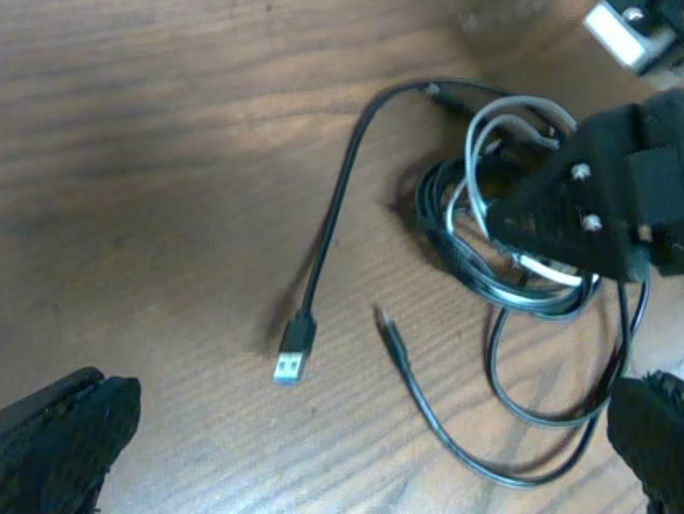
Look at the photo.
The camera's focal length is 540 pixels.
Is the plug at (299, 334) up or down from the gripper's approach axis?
down

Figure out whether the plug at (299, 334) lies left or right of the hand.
left

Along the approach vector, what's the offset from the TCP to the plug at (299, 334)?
12.7 centimeters

